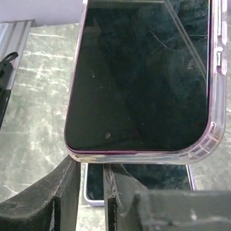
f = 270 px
Estimate the camera's range to the phone at (x=138, y=71). -> Somewhere near 0.118 m.
Camera distance of the spot at pixel (x=172, y=60)? -> Looks like 0.111 m.
Next: the spot at pixel (x=29, y=69) or the spot at pixel (x=213, y=50), which is closer to the camera? -> The spot at pixel (x=213, y=50) sits closer.
how much further is the spot at pixel (x=128, y=78) than the spot at pixel (x=123, y=189) from the cam -> 0.030 m behind.
What depth would a depth sensor at the camera report for the spot at pixel (x=186, y=152)? -> That's 0.097 m.
The spot at pixel (x=213, y=44) — depth? -> Roughly 0.105 m.
